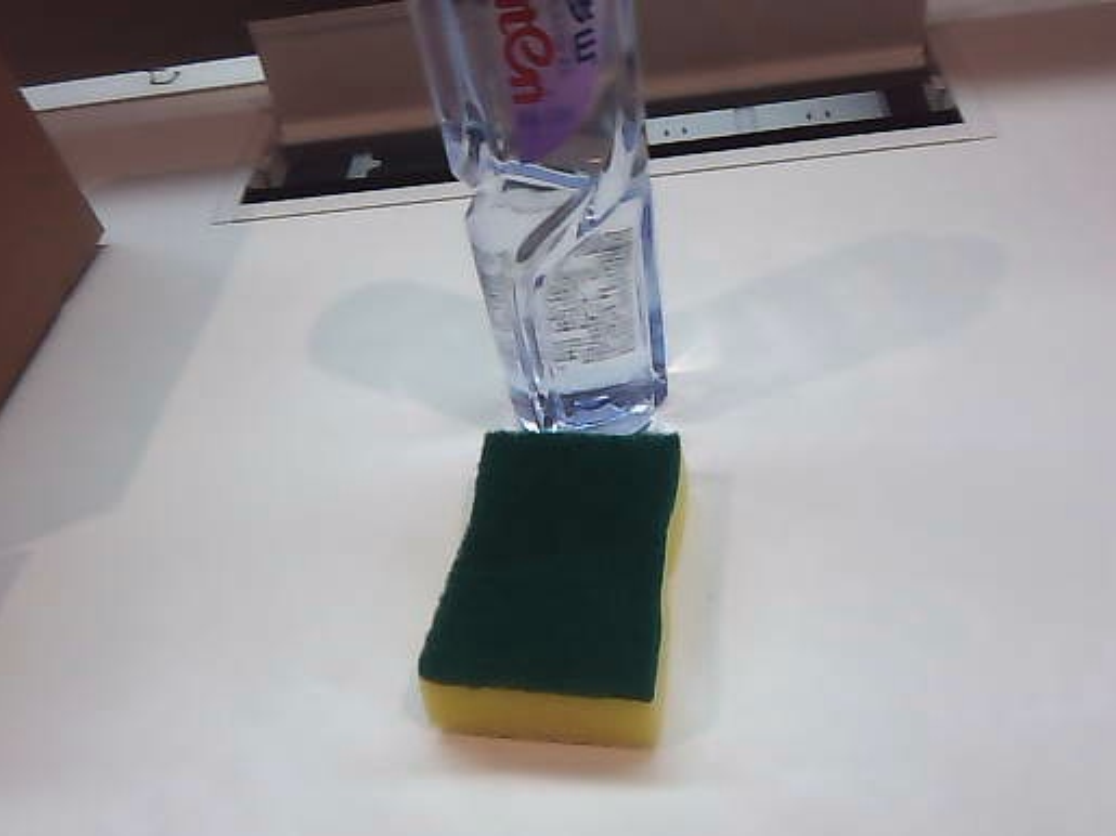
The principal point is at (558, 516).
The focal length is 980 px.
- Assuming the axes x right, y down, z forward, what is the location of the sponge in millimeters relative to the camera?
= (-5, 37, 285)
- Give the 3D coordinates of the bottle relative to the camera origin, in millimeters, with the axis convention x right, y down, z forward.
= (-6, -116, 261)
